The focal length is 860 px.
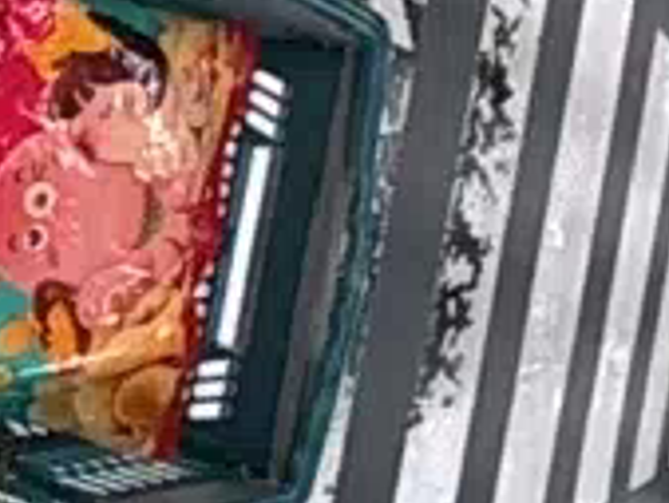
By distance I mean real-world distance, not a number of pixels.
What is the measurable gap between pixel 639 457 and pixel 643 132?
1861 millimetres

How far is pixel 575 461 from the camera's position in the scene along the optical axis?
3770mm

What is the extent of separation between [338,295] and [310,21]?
0.352ft

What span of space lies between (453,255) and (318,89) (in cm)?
215.0

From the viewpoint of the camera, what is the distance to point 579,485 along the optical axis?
3899 millimetres

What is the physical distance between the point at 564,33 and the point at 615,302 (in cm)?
147.5

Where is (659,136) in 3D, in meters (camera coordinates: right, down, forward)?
(1.542, -0.551, 4.051)

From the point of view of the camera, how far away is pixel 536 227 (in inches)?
116.81

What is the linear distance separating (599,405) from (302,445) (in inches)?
151.23

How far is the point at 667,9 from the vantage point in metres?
3.84

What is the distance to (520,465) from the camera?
3233 millimetres

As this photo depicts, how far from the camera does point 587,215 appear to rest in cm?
338.5

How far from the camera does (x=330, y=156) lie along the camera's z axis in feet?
1.14

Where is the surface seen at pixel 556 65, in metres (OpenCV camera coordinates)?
(0.747, -0.631, 2.858)

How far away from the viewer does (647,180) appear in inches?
157.59

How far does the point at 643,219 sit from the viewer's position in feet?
13.34

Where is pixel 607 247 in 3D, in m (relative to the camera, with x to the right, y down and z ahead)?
(1.162, -0.022, 3.672)
